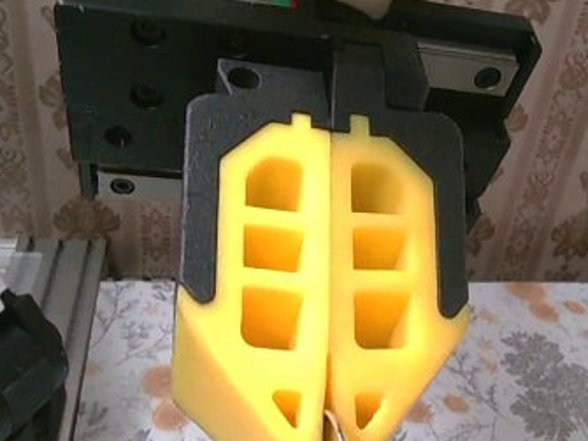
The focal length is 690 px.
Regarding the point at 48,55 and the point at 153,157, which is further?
the point at 48,55

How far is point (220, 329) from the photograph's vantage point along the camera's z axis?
4.33 inches

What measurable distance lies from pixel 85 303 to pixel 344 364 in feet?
1.891

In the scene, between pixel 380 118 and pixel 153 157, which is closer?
pixel 380 118

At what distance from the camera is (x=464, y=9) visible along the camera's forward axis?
15.6 cm

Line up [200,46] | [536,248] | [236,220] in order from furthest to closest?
1. [536,248]
2. [200,46]
3. [236,220]

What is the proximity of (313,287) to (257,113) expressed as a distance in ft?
0.114

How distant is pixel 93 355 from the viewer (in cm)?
59.1

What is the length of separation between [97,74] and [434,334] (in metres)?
0.084

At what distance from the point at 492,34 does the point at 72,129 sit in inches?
3.73

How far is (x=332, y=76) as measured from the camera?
0.442 ft

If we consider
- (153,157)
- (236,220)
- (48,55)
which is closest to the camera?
(236,220)

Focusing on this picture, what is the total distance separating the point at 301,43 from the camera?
139 mm

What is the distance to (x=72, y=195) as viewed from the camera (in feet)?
2.346

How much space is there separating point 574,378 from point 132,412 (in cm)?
39.8

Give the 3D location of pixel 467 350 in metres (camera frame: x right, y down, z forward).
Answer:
(0.166, 0.124, 0.641)

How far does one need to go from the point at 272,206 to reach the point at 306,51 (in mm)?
33

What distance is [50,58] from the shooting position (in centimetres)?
64.3

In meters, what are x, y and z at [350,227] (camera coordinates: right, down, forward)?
(0.010, 0.001, 0.121)

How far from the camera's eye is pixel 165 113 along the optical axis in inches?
5.92

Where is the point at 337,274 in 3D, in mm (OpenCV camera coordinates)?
(8, 9, 117)

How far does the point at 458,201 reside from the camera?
128 millimetres

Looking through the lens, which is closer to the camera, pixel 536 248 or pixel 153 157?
pixel 153 157
